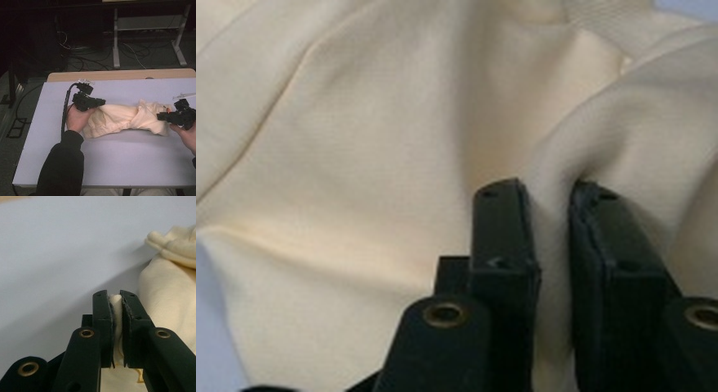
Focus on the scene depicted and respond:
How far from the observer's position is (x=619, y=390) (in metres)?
0.073

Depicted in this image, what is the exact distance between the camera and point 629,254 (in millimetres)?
74

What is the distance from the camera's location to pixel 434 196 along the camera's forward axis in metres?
0.128

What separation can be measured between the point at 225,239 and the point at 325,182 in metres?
0.041

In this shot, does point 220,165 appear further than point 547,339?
Yes

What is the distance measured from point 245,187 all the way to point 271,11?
49 millimetres

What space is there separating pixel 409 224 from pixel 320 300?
33 mm

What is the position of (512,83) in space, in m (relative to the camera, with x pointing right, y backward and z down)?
(0.014, -0.141, -0.029)

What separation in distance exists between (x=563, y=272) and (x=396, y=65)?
0.072 metres

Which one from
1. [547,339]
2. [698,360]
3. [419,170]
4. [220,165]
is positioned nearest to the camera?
[698,360]

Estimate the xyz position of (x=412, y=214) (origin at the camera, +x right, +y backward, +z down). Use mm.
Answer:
(-10, -131, 4)

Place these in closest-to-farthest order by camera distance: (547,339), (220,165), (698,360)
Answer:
(698,360)
(547,339)
(220,165)

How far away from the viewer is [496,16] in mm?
147

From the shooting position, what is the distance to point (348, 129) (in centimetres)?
13.8

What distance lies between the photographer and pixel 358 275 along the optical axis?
0.139m

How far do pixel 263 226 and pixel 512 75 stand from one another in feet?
0.260

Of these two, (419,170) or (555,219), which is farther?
(419,170)

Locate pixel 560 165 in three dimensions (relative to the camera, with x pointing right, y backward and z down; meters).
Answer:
(0.018, -0.097, -0.005)

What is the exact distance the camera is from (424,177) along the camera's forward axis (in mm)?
128

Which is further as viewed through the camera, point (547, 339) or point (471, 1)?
point (471, 1)

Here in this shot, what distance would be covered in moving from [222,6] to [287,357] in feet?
0.362

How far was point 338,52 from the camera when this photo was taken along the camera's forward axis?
0.452ft

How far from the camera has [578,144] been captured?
96 mm
